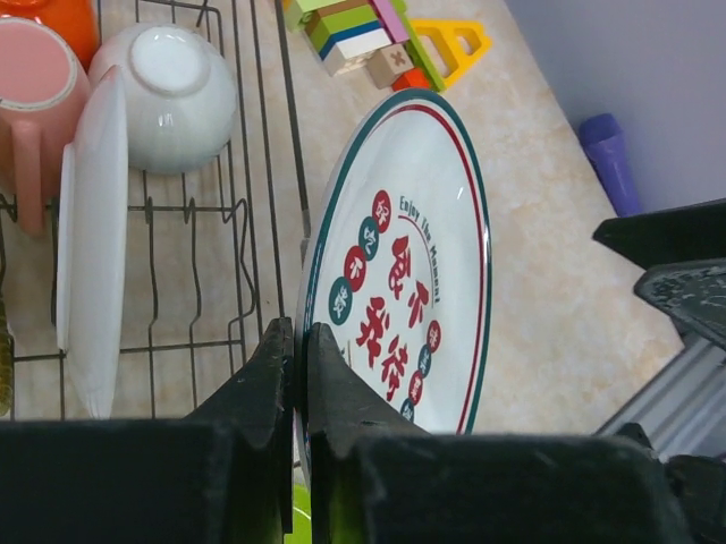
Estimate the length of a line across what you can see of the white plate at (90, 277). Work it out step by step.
Actual size ≈ 15.4 cm
Edge pixels: (85, 405), (98, 84)
Size in pixels = √((98 - 85)² + (405 - 84)²) = 321 px
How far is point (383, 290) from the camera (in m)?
0.216
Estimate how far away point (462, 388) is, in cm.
28.1
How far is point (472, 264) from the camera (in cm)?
28.0
